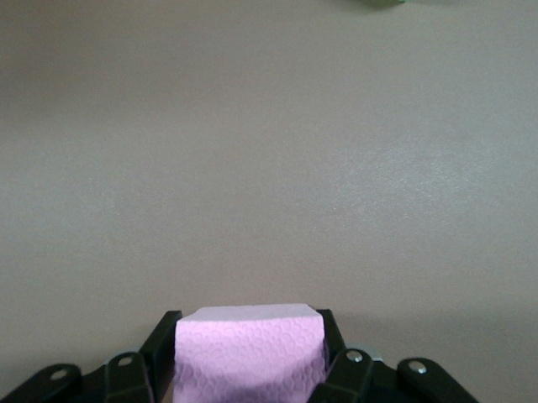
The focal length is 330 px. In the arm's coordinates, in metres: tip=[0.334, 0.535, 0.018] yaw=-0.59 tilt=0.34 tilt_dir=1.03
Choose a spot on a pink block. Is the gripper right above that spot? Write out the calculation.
Pink block: at (241, 354)
Going straight down, the gripper lands at: (249, 321)
Gap right in the picture: about -0.001 m
Gap up in the picture: about -0.008 m
Picture right, in the arm's axes = (cos(yaw), sin(yaw)) = (cos(-0.59), sin(-0.59)) = (0.831, -0.556)
Picture up, in the arm's axes = (-sin(yaw), cos(yaw)) = (0.556, 0.831)
Move = gap right * picture right + gap up * picture up = -0.001 * (0.831, -0.556) + (-0.008) * (0.556, 0.831) = (-0.005, -0.006) m
Target = tip + move = (0.334, 0.535) + (-0.005, -0.006) = (0.329, 0.529) m
Distance to move = sqrt((-0.005)^2 + (-0.006)^2) = 0.008 m
Lined up (within 0.02 m)? 0.008 < 0.02, so yes
